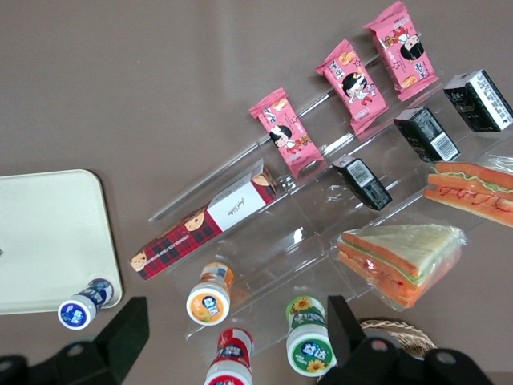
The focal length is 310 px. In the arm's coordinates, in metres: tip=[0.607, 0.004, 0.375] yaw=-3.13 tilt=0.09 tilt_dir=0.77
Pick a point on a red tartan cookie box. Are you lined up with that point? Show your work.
Red tartan cookie box: at (253, 192)
Where the gripper would land: (267, 193)
Gap right in the image: about -0.018 m
Gap up in the image: about 0.002 m
Image right, in the arm's axes = (cos(yaw), sin(yaw)) = (cos(-3.13), sin(-3.13)) = (-1.000, -0.012)
Image up, in the arm's axes = (-sin(yaw), cos(yaw)) = (0.012, -1.000)
Move = gap right * image right + gap up * image up = -0.018 * (-1.000, -0.012) + 0.002 * (0.012, -1.000) = (0.018, -0.002) m
Target = tip + move = (0.607, 0.004) + (0.018, -0.002) = (0.625, 0.002) m
Length of the move = sqrt(0.018^2 + (-0.002)^2) = 0.018 m
Lined up (within 0.02 m)? 0.018 < 0.02, so yes
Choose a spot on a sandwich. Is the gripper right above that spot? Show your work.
Sandwich: at (478, 188)
Where the gripper would land: (267, 193)
Gap right in the image: about 0.221 m
Gap up in the image: about 0.020 m
Image right, in the arm's axes = (cos(yaw), sin(yaw)) = (cos(-3.13), sin(-3.13)) = (-1.000, -0.012)
Image up, in the arm's axes = (-sin(yaw), cos(yaw)) = (0.012, -1.000)
Move = gap right * image right + gap up * image up = 0.221 * (-1.000, -0.012) + 0.020 * (0.012, -1.000) = (-0.221, -0.023) m
Target = tip + move = (0.607, 0.004) + (-0.221, -0.023) = (0.386, -0.019) m
Length of the move = sqrt((-0.221)^2 + (-0.023)^2) = 0.222 m
Lined up (within 0.02 m)? 0.222 >= 0.02, so no
